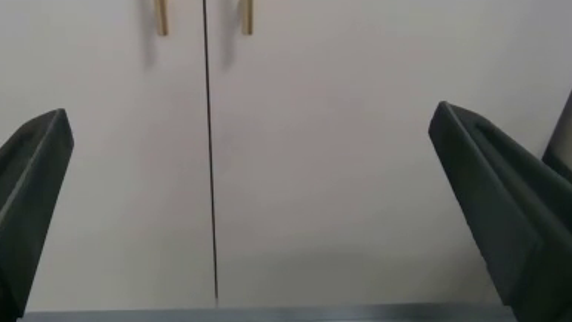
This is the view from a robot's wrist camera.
Prompt: need distance the white cupboard doors at (368, 94) to the spot at (224, 230)
A. 261.4 cm
B. 119.5 cm
C. 24.9 cm
D. 54.6 cm
Response: C

Prompt: I need the actual distance from the spot at (157, 248) to the spot at (528, 85), not the on-screen one.
A. 74.2 cm
B. 29.6 cm
C. 46.9 cm
D. 117.4 cm
Response: C

Prompt: Quick one: the spot at (224, 230) or the spot at (409, 14), which is farther out from the camera?
A. the spot at (409, 14)
B. the spot at (224, 230)
Response: B

Prompt: How far does the camera sit from the white cupboard doors at (368, 94)?
A. 23.9 cm
B. 109.7 cm
C. 11.1 cm
D. 51.2 cm
Response: D

Prompt: What's the distance from my viewpoint to the spot at (528, 85)?
A. 35.8 cm
B. 53.2 cm
C. 16.2 cm
D. 24.0 cm
Response: B

Prompt: How distant is the spot at (415, 309) from the spot at (366, 135)?
A. 22.7 cm
B. 44.3 cm
Response: B

